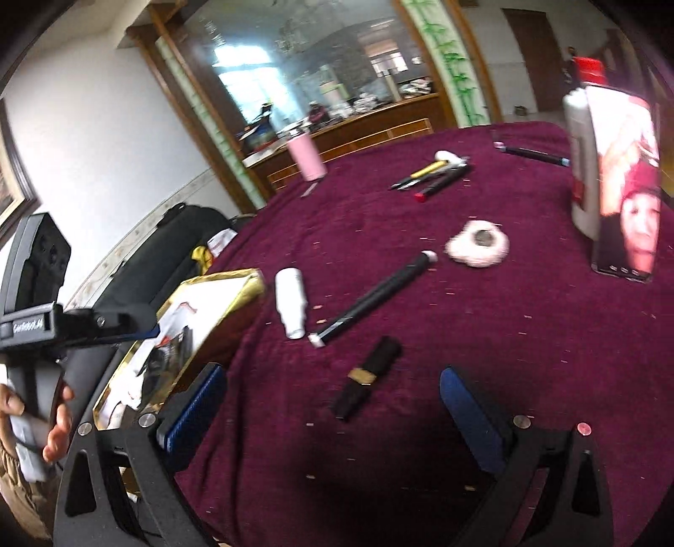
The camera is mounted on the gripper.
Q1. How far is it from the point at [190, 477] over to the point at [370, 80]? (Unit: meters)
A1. 1.607 m

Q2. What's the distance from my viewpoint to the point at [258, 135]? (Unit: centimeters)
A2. 122.1 cm

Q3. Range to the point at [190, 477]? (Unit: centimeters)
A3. 16.8 cm

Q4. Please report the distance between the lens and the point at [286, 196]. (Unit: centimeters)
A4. 68.4 cm

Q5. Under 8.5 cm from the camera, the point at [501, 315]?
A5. No

